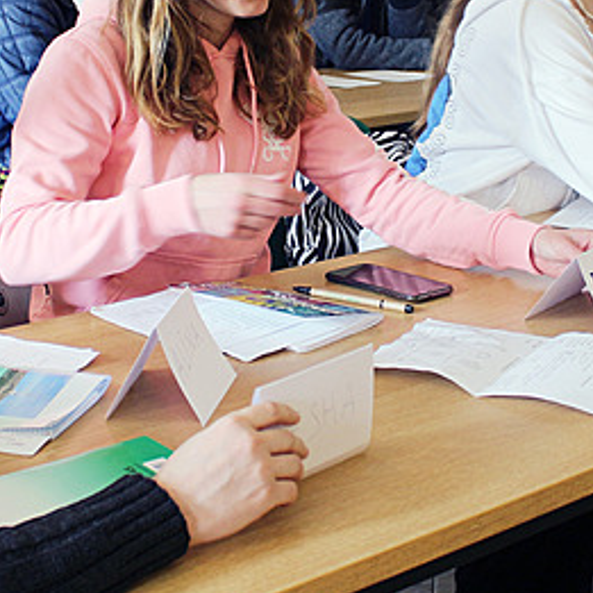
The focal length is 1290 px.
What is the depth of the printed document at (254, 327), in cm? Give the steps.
Opposite edges: (91, 311), (380, 320)
Physical span ≈ 38.4 cm
Span in the image = √((380 − 91)² + (320 − 311)²) = 289 px
Depth = focal length × physical span / span in the image = 1290 × 38.4 / 289 = 171.4 cm
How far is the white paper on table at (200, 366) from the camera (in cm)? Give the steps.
Opposite edges: (186, 289), (204, 426)
Physical span ≈ 14.4 cm
Span in the image = √((204 − 186)² + (426 − 289)²) = 138 px
Depth = focal length × physical span / span in the image = 1290 × 14.4 / 138 = 134.6 cm
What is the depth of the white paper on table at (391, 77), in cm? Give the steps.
Opposite edges: (348, 76), (426, 76)
Physical span ≈ 27.1 cm
Span in the image = 426 − 348 = 78 px
Depth = focal length × physical span / span in the image = 1290 × 27.1 / 78 = 448.2 cm
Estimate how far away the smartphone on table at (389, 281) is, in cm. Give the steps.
Opposite edges: (337, 269), (446, 297)
Physical span ≈ 16.4 cm
Span in the image = √((446 − 337)² + (297 − 269)²) = 113 px
Depth = focal length × physical span / span in the image = 1290 × 16.4 / 113 = 187.2 cm
